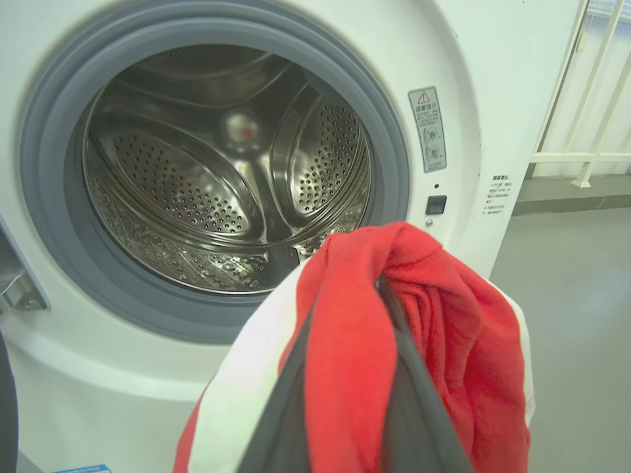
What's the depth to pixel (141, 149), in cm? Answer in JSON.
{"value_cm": 55.4}
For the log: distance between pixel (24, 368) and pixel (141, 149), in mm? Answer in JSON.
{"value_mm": 352}
